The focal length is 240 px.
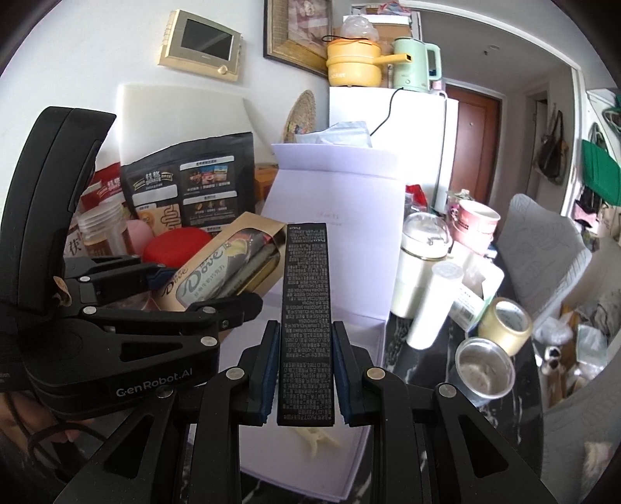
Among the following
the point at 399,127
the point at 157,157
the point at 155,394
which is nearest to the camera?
the point at 155,394

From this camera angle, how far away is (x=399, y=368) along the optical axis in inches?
11.35

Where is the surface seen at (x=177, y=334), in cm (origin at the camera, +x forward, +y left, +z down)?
(9.5, 5.9, 3.2)

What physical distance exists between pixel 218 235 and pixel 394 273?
0.230m

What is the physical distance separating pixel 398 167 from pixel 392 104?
0.588 m

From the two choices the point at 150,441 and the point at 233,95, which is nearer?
the point at 150,441

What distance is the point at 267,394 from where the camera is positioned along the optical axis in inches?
2.90

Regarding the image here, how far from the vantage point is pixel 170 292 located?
136mm

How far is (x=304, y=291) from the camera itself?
125mm

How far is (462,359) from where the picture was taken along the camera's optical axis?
0.253m

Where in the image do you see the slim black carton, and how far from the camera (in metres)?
(307, 322), 0.114 metres

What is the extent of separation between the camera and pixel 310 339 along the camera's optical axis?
4.29 inches

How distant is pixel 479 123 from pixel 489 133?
0.648 feet

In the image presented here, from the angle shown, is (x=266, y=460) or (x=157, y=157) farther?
(x=157, y=157)

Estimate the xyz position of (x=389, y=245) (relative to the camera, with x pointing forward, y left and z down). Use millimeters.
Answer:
(314, -116, -27)

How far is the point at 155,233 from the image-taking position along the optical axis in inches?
12.75

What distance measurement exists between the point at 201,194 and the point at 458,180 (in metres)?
3.786

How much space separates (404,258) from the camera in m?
0.316
